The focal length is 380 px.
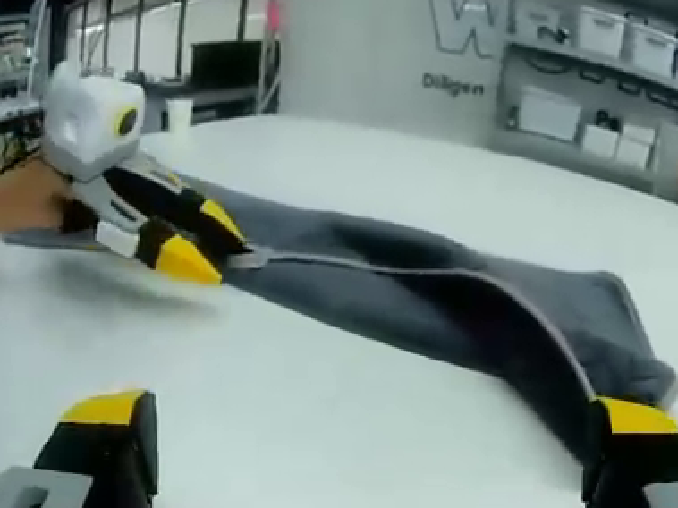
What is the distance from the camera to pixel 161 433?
0.551 ft

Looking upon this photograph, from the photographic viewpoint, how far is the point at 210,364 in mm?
221

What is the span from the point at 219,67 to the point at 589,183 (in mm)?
3736

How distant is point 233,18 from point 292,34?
4.851ft

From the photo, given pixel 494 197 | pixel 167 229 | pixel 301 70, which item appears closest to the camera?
pixel 167 229

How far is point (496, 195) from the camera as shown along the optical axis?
58.8cm

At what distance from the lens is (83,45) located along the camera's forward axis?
486.2 centimetres

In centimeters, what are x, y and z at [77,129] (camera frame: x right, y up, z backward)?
(-18.6, 8.3, -21.0)

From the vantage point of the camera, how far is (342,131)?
1.042 m

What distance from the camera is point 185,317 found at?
258mm

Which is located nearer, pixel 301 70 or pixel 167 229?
pixel 167 229

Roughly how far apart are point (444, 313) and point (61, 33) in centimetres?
826.5

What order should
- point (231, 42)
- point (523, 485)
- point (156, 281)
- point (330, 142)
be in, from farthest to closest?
point (231, 42)
point (330, 142)
point (156, 281)
point (523, 485)

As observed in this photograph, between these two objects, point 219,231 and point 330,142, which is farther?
point 330,142

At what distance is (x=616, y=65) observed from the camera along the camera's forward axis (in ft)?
4.510

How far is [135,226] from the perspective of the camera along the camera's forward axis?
0.237 metres

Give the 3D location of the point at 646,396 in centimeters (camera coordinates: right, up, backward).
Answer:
(18.3, -9.1, -16.1)

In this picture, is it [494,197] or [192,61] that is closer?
[494,197]

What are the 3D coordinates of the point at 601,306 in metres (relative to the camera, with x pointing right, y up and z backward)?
(0.233, -0.051, -0.277)

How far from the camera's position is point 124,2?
411.1 centimetres

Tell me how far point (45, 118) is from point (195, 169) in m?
0.397

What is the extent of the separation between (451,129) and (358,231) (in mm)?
2545

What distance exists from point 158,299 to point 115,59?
6.265 m
